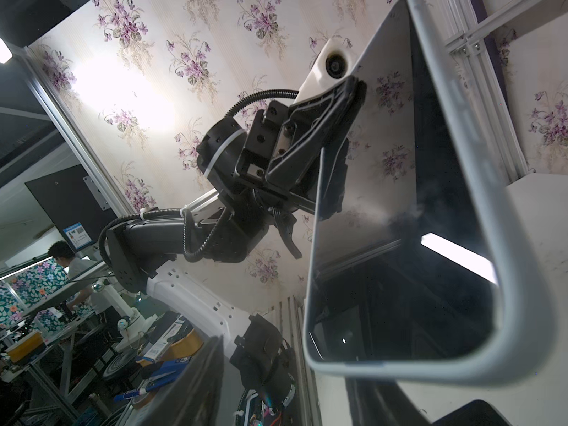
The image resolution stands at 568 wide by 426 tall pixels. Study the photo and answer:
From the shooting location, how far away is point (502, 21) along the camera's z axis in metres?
0.525

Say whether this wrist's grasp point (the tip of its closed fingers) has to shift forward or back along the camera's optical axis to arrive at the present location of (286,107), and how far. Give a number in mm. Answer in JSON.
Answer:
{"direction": "forward", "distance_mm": 105}

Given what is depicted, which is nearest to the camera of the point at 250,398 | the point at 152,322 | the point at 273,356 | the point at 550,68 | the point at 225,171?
the point at 225,171

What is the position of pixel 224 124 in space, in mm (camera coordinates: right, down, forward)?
(-67, -94, 269)

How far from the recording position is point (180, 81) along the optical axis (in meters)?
0.647

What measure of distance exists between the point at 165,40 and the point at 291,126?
0.653 m

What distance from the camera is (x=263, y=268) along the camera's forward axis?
2.469 ft

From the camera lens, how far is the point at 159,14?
613 millimetres

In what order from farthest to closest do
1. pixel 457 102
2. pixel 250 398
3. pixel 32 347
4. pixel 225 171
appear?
pixel 32 347 → pixel 250 398 → pixel 225 171 → pixel 457 102

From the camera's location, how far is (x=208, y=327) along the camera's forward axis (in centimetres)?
41.7

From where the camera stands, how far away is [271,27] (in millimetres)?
631

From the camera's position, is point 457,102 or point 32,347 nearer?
point 457,102

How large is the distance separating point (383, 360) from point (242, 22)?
2.533ft

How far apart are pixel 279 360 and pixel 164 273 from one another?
0.847 ft

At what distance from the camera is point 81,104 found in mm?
641

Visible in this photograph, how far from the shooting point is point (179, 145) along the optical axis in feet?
2.222

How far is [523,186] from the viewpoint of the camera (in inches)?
24.43

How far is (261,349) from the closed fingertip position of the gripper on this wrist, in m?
0.363

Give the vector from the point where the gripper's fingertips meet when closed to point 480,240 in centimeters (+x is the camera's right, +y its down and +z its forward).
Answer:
(3.7, -4.5, -5.1)

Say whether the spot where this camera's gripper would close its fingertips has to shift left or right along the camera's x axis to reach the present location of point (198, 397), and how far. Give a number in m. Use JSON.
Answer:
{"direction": "left", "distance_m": 0.022}

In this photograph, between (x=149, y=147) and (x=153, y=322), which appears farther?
(x=153, y=322)

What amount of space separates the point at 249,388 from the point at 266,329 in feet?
0.296

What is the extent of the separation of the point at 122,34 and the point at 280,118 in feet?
2.285

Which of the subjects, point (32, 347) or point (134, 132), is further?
point (32, 347)

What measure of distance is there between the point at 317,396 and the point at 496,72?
2.807 ft

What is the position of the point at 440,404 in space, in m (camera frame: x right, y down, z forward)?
(0.206, 0.236, 0.319)

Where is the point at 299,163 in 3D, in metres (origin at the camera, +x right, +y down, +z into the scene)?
(0.011, -0.032, 0.165)
